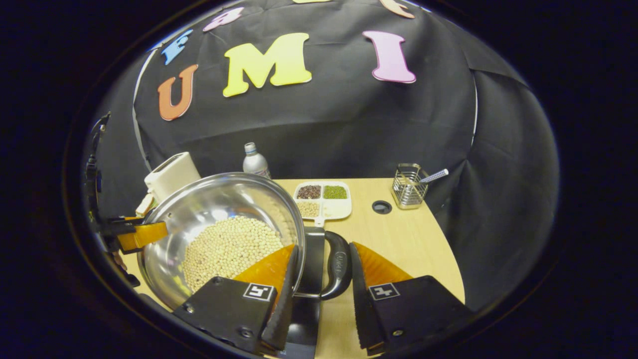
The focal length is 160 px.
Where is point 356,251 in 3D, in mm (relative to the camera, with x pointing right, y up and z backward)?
(31, -66, -123)

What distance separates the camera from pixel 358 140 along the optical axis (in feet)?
1.87

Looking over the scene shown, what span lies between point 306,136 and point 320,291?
1.847 feet

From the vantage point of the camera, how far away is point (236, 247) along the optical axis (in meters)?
0.20

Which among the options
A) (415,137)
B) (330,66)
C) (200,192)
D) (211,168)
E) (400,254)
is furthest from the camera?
(211,168)

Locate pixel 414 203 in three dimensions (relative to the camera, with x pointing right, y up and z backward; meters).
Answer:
(0.248, -0.059, -0.365)

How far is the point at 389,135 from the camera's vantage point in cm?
54.0

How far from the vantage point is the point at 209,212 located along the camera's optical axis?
237mm

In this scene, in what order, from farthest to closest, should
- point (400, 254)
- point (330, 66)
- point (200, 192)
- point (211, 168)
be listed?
point (211, 168), point (330, 66), point (400, 254), point (200, 192)

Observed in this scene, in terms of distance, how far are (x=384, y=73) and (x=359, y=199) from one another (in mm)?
501

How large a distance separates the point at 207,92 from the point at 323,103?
0.52m

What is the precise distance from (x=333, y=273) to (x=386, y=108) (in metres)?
0.58

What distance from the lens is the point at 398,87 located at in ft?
1.38

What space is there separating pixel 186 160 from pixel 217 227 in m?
0.47

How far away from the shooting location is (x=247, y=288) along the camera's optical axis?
0.06m

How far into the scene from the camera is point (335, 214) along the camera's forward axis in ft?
1.24

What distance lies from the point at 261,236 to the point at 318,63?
0.61 metres

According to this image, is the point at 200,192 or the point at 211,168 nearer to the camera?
the point at 200,192

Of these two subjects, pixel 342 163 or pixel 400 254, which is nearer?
pixel 400 254

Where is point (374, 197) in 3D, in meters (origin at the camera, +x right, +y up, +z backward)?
(0.153, -0.046, -0.434)

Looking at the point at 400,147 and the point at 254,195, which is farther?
the point at 400,147

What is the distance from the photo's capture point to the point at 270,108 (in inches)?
20.36

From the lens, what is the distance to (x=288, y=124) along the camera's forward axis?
54.9 centimetres
